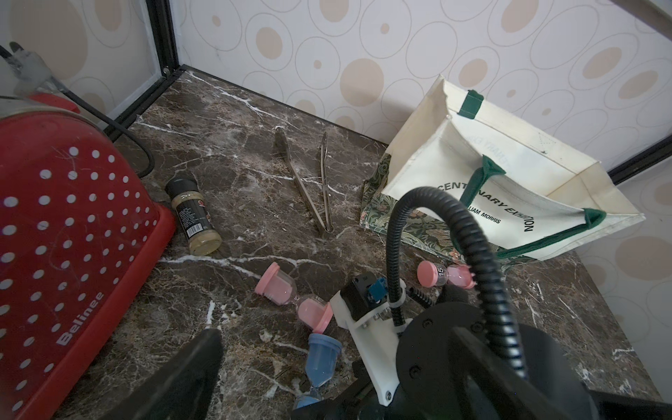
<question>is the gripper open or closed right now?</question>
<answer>I can't tell for sure, since the fingers aren't clearly visible in this view.</answer>
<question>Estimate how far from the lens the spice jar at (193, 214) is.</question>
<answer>Roughly 31.4 centimetres.</answer>
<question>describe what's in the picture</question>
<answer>A robot arm with a black corrugated cable is over a dark marbled surface holding a cream bag with green handles, a red polka-dot basket, a jar with a black lid, a pair of tongs or similar metal tool, and some small pink and blue plastic containers.</answer>
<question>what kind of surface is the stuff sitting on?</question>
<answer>It's sitting on a dark brown marble-look surface with white veins.</answer>
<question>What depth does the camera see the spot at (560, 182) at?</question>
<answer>Roughly 42.9 centimetres.</answer>
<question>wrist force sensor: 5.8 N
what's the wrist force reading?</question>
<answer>The wrist force sensor reads 5.8 N.</answer>
